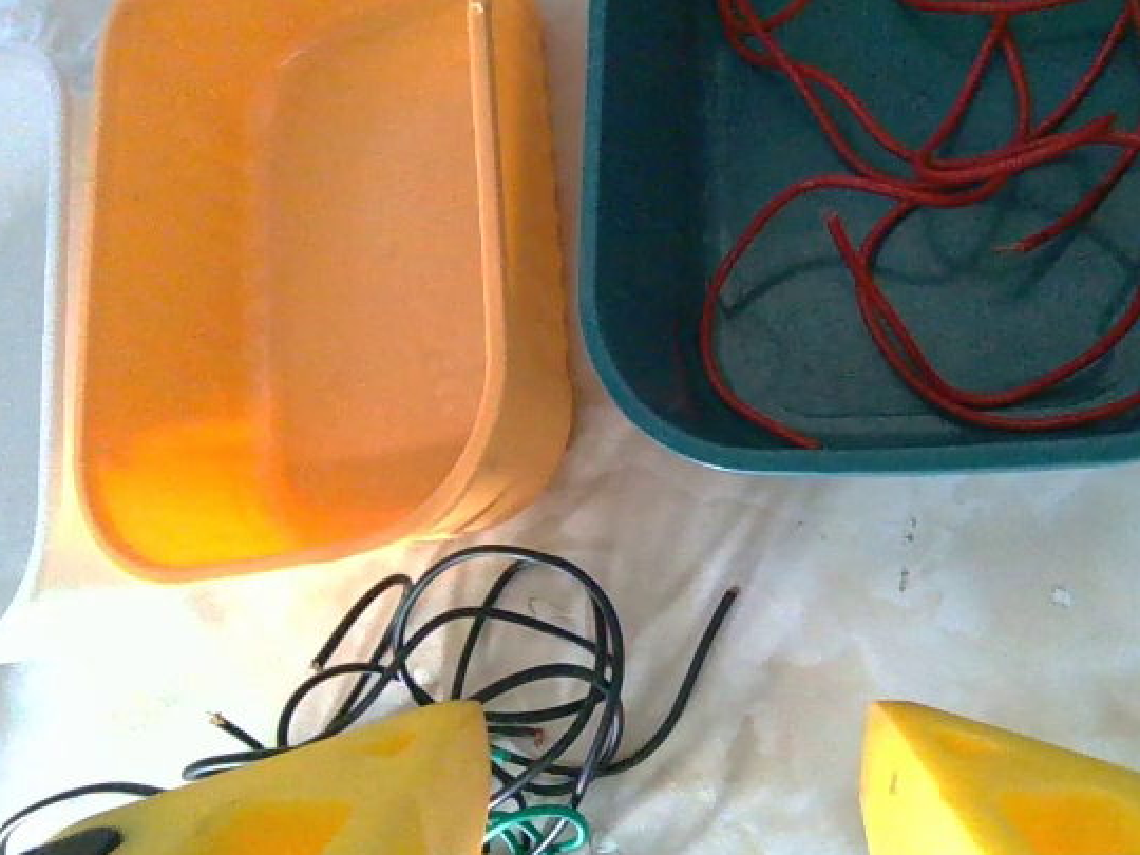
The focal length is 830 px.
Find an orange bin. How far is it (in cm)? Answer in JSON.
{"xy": [324, 345], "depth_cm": 32.0}
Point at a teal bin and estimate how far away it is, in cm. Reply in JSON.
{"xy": [695, 134], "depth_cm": 27.1}
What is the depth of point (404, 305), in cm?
31.0
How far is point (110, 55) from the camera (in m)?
0.30
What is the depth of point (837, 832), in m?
0.23
